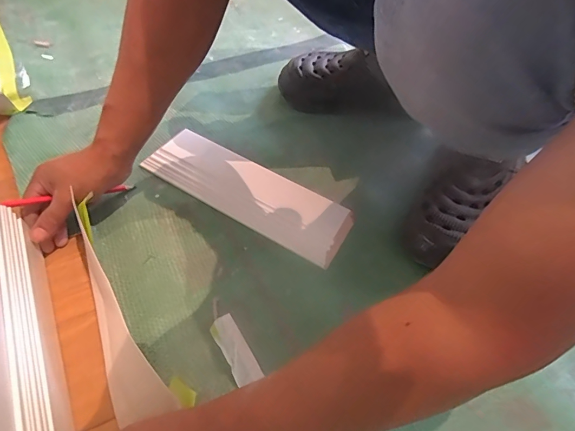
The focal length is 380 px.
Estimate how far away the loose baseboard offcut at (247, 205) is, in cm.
54.9
